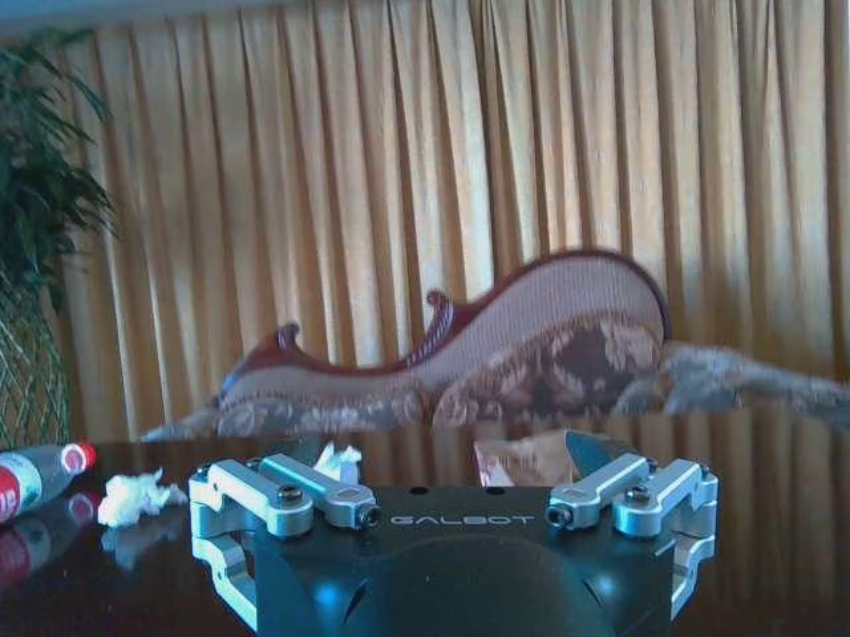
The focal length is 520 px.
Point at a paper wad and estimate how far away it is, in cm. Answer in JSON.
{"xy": [137, 495], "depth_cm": 48.9}
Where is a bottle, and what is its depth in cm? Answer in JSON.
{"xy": [39, 479], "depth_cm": 52.7}
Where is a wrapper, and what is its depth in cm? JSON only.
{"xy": [525, 459], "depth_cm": 42.7}
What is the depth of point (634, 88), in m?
2.314
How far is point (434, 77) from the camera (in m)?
2.354
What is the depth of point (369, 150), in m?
2.410
